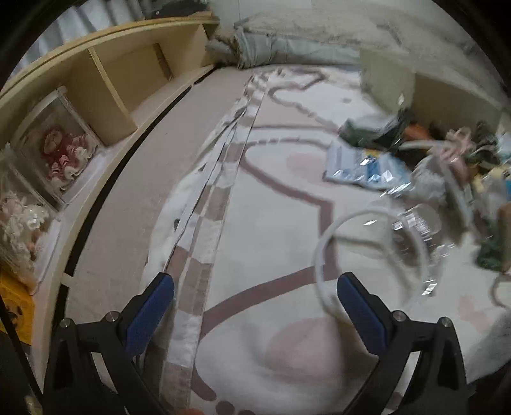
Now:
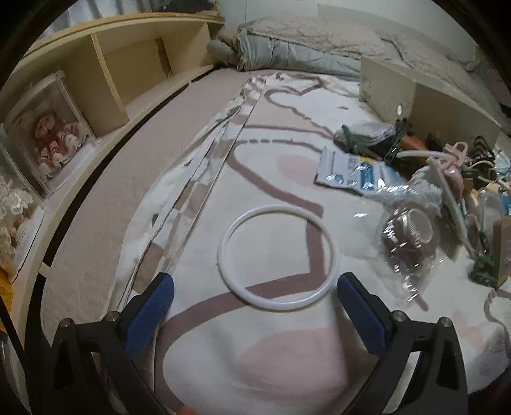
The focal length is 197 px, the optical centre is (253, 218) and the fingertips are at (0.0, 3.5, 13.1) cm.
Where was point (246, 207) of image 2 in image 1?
[261, 207]
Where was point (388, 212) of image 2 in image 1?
[395, 205]
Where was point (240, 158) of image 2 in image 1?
[252, 160]
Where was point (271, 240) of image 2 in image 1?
[287, 237]
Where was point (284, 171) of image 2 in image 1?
[295, 170]
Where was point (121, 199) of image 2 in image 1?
[140, 207]
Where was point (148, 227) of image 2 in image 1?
[171, 232]
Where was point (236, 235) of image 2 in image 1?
[255, 234]
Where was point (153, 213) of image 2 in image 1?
[174, 218]
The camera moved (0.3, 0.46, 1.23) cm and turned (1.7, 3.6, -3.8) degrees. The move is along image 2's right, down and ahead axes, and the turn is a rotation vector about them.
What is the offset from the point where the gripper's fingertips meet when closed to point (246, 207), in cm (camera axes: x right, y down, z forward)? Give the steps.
Match in image 1: (261, 207)
Lens distortion: small
Corrected for the turn = (261, 207) rotated by (-1.7, -3.6, 3.8) degrees = (249, 213)
Parallax in y = 213 - 207 = 6 px, too small to triangulate
Depth ≈ 15.4 cm
Right of the camera = (x - centre x) · depth / focal length = (246 - 253) · 15.4 / 197 = -0.5 cm
Down from the camera = (y - centre y) · depth / focal length = (207 - 218) · 15.4 / 197 = -0.9 cm
From the fingertips = (right, down, depth) - fingertips = (-0.5, -0.9, 15.4) - (0.0, 3.5, 13.1) = (-0.5, -4.4, 2.3) cm
Would the fingertips close on that exact spot? no
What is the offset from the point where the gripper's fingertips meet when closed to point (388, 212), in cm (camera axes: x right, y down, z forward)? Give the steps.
Match in image 1: (395, 205)
Lens distortion: too large to triangulate
Depth ≈ 14.7 cm
Right of the camera ≈ 12.2 cm
Down from the camera ≈ -0.6 cm
From the fingertips = (right, down, depth) - fingertips = (12.2, -0.6, 14.7) - (0.0, 3.5, 13.1) = (12.2, -4.1, 1.6) cm
Would the fingertips close on that exact spot? no
